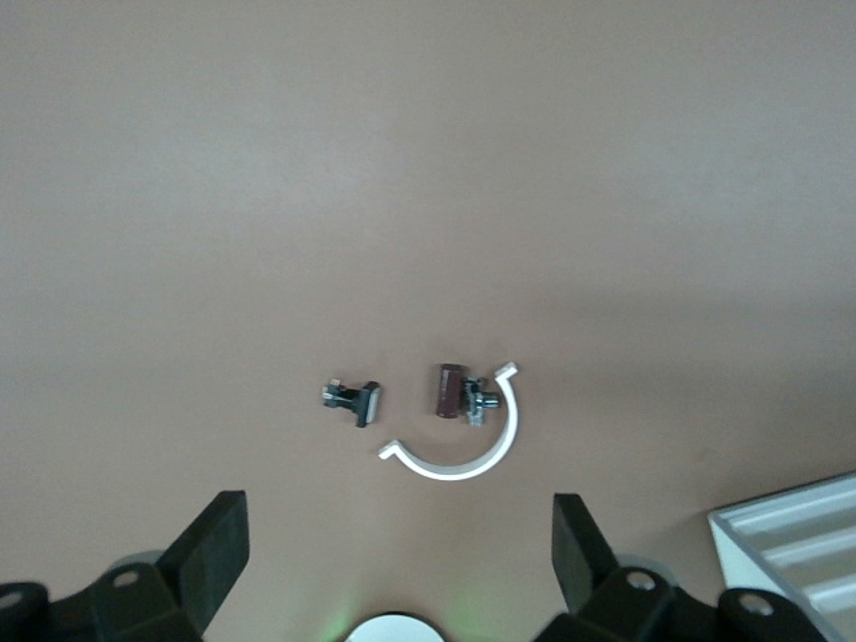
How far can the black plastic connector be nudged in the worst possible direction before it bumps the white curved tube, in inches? Roughly 1.4 in.
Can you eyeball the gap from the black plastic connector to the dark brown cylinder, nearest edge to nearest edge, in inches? Roughly 2.7 in.
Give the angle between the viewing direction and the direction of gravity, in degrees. Roughly 11°.
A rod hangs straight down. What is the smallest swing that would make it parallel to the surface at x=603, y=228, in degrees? Roughly 90°.
